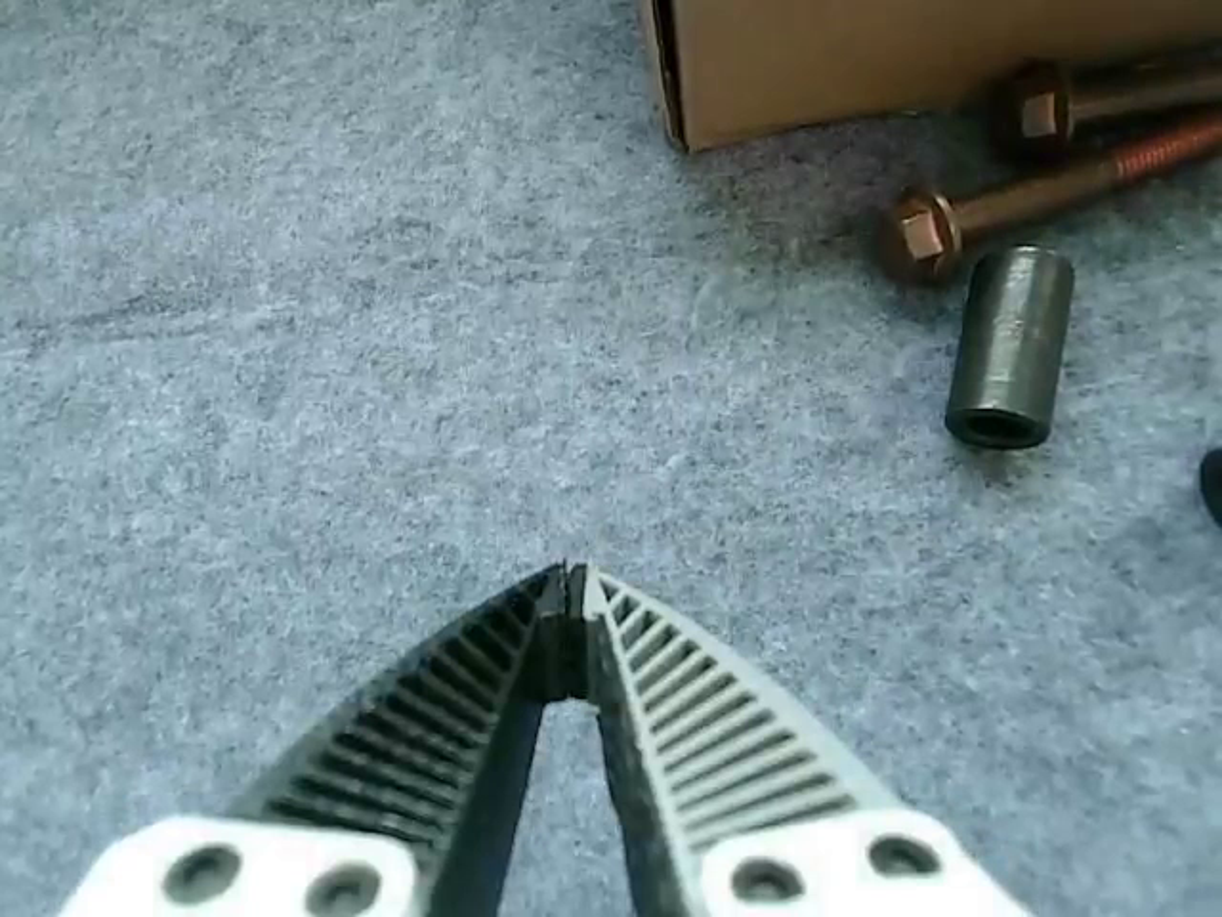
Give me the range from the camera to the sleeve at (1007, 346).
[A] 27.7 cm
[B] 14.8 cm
B

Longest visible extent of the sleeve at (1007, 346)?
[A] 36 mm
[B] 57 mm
A

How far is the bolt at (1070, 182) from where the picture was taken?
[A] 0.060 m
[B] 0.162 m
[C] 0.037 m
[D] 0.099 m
B

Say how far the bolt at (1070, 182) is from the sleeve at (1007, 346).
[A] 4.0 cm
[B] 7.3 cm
A

